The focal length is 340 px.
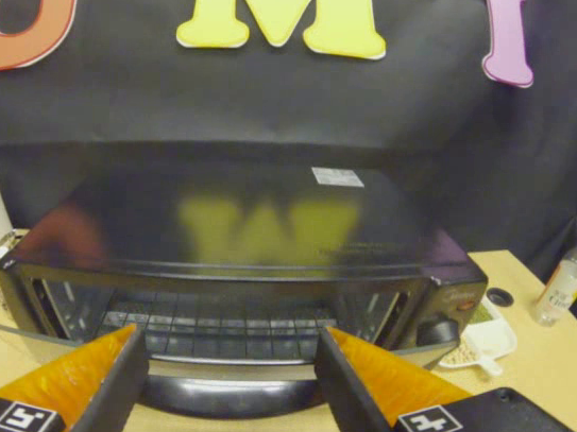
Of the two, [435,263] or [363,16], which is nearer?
[435,263]

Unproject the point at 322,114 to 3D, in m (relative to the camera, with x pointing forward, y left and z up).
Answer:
(0.546, -0.060, 0.193)

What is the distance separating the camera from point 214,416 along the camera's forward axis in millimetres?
258

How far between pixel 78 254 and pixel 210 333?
196 millimetres

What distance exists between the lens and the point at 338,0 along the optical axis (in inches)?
18.38

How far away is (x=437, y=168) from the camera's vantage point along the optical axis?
625 mm

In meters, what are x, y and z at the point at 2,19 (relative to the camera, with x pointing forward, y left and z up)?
(0.331, 0.484, 0.402)

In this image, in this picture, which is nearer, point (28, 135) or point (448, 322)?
point (448, 322)

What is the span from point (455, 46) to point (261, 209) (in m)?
0.56

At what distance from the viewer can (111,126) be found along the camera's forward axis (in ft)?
1.58

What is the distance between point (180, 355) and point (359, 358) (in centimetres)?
23.1

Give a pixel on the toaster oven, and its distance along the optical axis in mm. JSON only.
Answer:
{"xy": [239, 263], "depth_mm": 199}

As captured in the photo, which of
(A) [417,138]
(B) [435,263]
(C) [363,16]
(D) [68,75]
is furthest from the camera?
(A) [417,138]

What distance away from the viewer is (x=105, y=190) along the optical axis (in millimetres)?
276

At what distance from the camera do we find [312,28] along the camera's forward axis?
0.48m

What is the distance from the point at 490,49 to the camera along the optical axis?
1.705ft

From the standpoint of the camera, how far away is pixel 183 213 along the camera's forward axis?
0.25 metres

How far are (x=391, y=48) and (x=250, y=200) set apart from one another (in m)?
0.45
